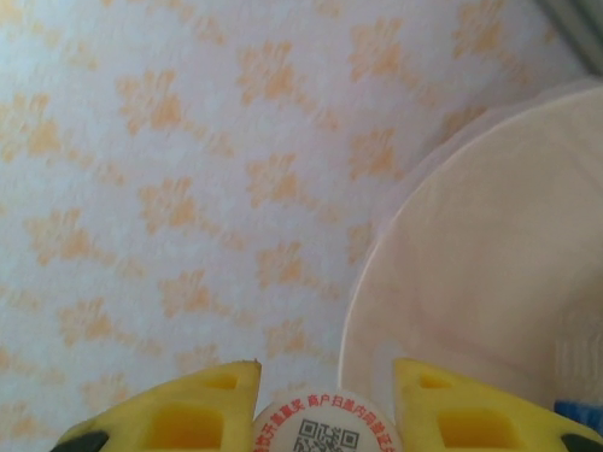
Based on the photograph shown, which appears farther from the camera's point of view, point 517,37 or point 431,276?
point 517,37

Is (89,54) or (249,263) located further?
(249,263)

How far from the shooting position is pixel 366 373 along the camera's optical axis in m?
0.314

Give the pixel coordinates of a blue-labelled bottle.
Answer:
[599, 426]

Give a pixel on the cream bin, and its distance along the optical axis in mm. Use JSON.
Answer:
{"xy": [521, 257], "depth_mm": 364}

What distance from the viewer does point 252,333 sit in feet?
1.659

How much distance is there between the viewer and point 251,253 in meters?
0.459

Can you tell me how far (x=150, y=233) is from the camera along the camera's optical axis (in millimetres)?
426

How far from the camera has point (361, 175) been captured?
1.451 feet

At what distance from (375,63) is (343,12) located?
0.051m

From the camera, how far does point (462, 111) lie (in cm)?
43.0

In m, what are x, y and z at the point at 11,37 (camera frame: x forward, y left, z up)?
(0.330, 0.199, 0.130)

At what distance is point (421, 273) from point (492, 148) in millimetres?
105

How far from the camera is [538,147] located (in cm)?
29.8

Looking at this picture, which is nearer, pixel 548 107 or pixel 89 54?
pixel 548 107

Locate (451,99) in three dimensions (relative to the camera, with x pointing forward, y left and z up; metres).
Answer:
(0.422, -0.139, 0.117)

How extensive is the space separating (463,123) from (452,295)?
0.567 ft

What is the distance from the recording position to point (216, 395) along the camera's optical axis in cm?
7.6

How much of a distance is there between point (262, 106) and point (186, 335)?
0.807ft
